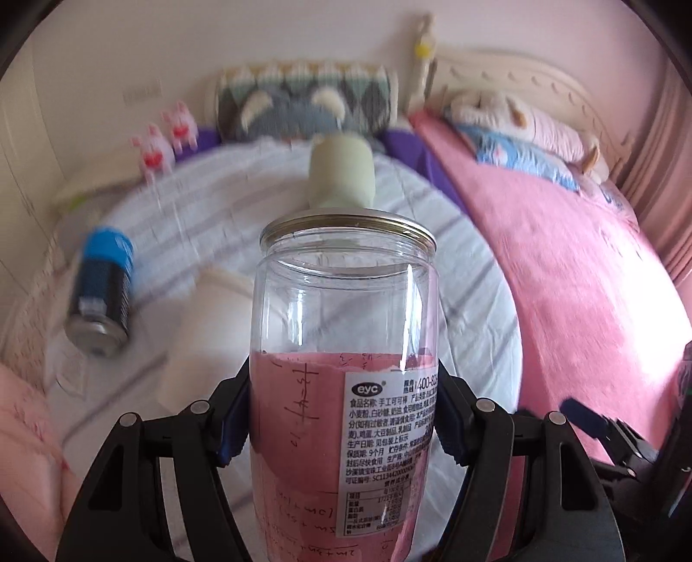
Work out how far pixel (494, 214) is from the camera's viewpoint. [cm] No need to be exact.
59
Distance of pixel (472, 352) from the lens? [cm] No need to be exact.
20
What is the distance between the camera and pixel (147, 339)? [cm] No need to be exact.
19
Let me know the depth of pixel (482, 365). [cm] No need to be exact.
19
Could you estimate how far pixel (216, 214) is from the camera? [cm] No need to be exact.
29
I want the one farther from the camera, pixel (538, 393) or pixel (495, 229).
pixel (495, 229)
